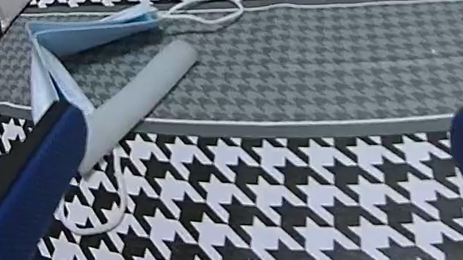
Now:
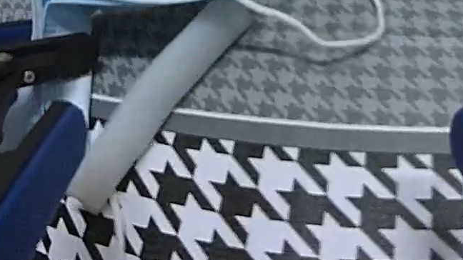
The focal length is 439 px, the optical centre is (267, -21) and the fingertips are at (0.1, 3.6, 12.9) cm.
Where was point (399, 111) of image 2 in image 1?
[311, 111]
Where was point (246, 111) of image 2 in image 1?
[205, 118]
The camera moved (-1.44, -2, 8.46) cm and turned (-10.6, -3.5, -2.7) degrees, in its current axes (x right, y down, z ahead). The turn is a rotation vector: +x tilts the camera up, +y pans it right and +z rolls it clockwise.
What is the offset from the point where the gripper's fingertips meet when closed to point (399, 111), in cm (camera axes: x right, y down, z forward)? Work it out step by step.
Match in image 1: (311, 111)
Lens distortion: large, but it has little effect on this depth
Corrected for the turn = (311, 111) rotated by (10.6, 3.5, 2.7) degrees = (332, 29)
Shift in y = 29 - 111 = -82 px
Pixels from centre = 29 - (-21) = 50 px
Depth = (focal length * move down - pixels from centre * move ahead) / shift = (439 * (-2) - 50 * 8.46) / (-82) = (-878 - 423) / (-82) = -1301 / (-82) = 15.9 cm
Right of the camera ~ 5.1 cm
Down from the camera ~ 5.1 cm
From the fingertips = (right, down, depth) - fingertips = (5.1, 5.1, 15.9) - (0.1, 3.6, 12.9) = (5.0, 1.5, 3.0) cm
Between the fingers? no
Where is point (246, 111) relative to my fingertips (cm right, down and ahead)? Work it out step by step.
Match in image 1: (205, 118)
Lens distortion: small
Corrected for the turn = (205, 118) rotated by (10.6, 3.5, 2.7) degrees = (230, 30)
Shift in y = 30 - 111 = -81 px
Pixels from centre = 30 - (-21) = 51 px
Depth = (focal length * move down - pixels from centre * move ahead) / shift = (439 * (-2) - 51 * 8.46) / (-81) = (-878 - 431.46) / (-81) = -1309.46 / (-81) = 16.2 cm
Right of the camera ~ -0.8 cm
Down from the camera ~ 5.1 cm
From the fingertips = (right, down, depth) - fingertips = (-0.8, 5.1, 16.2) - (0.1, 3.6, 12.9) = (-0.9, 1.5, 3.3) cm
Between the fingers? no
